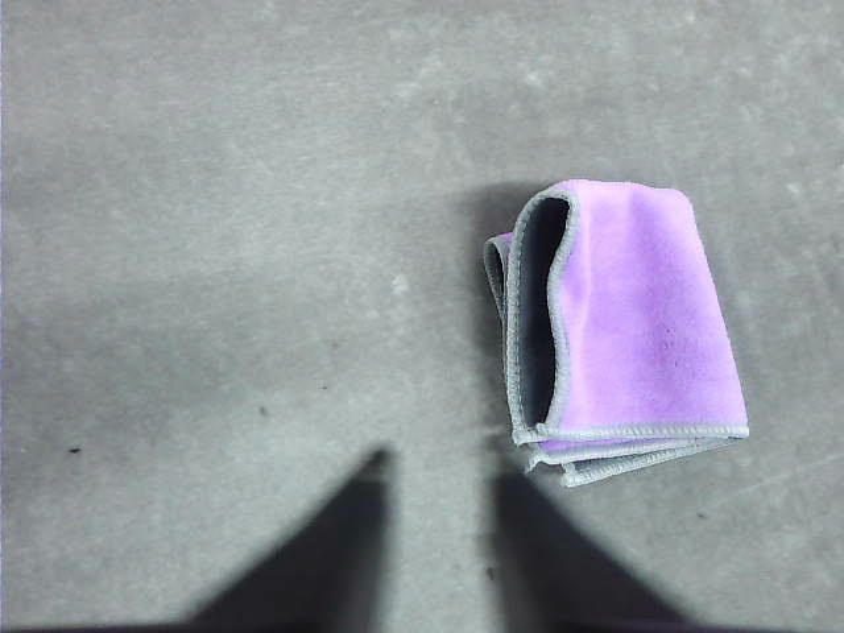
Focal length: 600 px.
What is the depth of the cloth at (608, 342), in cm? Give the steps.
Physical span ≈ 14.3 cm
Edges: (567, 180), (641, 466)
Apparent span = √((641 - 567)² + (466 - 180)²) = 295 px
Depth = focal length · physical span / apparent span = 600 · 14.3 / 295 = 29.1 cm
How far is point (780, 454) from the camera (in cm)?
32.4
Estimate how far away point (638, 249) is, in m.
0.295
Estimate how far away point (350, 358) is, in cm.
27.9
